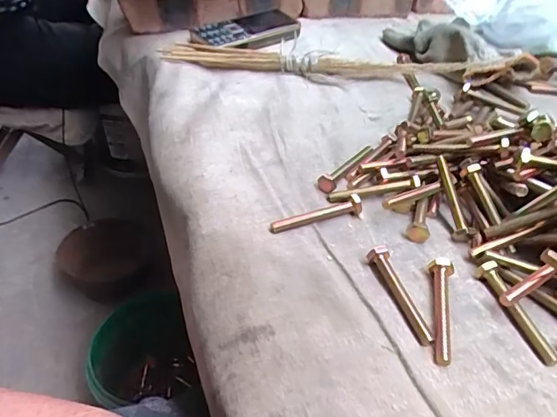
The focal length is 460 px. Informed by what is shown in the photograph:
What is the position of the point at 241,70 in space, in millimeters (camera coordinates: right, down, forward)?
(-38, -144, 479)

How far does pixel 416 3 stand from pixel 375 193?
426mm

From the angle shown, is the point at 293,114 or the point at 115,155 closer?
the point at 293,114

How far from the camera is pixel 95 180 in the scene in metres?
1.237

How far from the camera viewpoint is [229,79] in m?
0.470

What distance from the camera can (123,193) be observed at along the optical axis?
4.125 feet

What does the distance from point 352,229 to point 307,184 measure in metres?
0.057

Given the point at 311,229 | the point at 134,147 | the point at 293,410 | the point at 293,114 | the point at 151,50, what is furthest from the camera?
the point at 134,147

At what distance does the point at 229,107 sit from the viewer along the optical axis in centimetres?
42.7

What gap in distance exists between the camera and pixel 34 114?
0.961 m

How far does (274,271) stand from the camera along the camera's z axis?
11.03 inches

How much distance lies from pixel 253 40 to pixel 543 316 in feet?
1.330

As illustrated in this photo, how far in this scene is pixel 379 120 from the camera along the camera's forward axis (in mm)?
423

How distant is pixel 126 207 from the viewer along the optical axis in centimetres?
127.5

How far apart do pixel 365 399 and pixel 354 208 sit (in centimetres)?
13.5

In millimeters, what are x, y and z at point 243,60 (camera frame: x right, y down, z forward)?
(-37, -155, 481)

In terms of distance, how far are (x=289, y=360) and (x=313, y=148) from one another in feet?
0.645

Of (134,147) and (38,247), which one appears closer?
(38,247)

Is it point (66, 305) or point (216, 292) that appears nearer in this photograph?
point (216, 292)

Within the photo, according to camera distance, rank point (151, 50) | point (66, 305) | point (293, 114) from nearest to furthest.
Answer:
point (293, 114), point (151, 50), point (66, 305)

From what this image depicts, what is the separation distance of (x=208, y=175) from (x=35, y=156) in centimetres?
99.7

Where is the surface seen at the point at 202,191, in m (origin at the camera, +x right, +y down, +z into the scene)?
(-0.056, -0.012, 0.334)

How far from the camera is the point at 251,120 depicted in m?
0.412
